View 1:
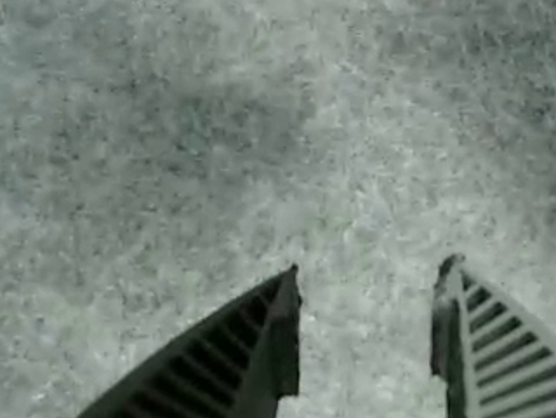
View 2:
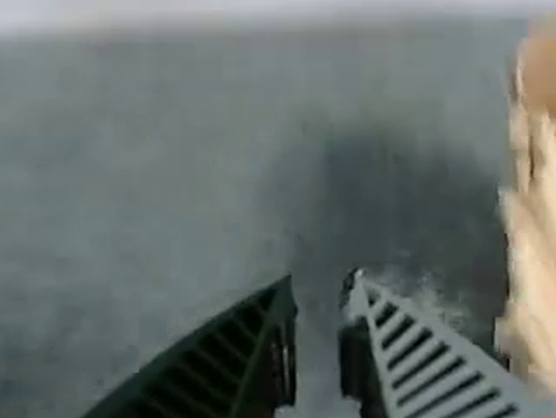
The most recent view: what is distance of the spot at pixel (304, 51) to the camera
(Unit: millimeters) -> 540
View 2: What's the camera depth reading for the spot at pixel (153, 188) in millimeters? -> 501
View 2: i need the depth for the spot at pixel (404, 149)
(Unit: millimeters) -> 467
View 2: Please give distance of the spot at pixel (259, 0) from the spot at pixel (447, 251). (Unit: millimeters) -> 274
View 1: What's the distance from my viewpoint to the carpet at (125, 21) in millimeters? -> 191
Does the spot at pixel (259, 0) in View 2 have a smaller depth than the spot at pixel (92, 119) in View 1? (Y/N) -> N.
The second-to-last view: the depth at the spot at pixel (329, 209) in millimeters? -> 180
